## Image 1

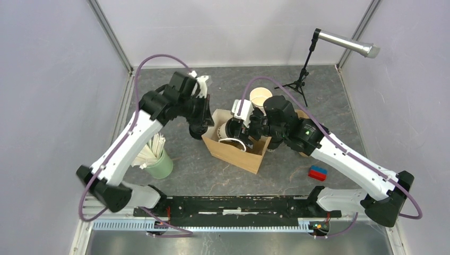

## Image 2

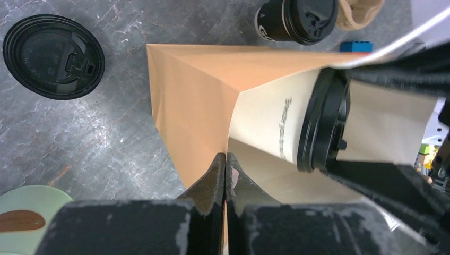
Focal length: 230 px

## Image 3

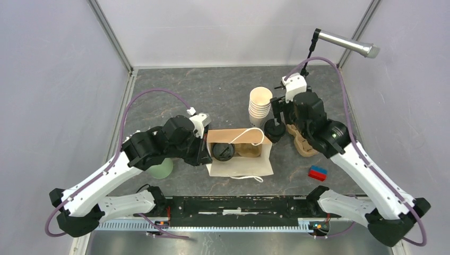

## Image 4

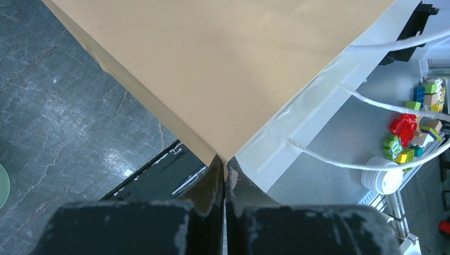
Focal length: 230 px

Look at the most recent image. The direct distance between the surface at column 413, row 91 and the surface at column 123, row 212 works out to thirty-three inches.
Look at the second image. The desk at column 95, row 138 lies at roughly fourteen inches from the camera.
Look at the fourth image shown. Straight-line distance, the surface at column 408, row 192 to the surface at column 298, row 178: one hundred ten inches.
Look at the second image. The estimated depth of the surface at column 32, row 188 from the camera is thirteen inches.
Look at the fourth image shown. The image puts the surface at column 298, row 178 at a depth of twenty inches.
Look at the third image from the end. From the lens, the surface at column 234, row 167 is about four inches away.
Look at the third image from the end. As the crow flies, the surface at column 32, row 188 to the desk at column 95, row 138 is four inches.
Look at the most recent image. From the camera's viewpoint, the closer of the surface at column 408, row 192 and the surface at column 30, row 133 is the surface at column 30, row 133.
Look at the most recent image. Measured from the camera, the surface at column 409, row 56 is fourteen inches away.
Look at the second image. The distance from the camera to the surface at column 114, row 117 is fourteen inches.
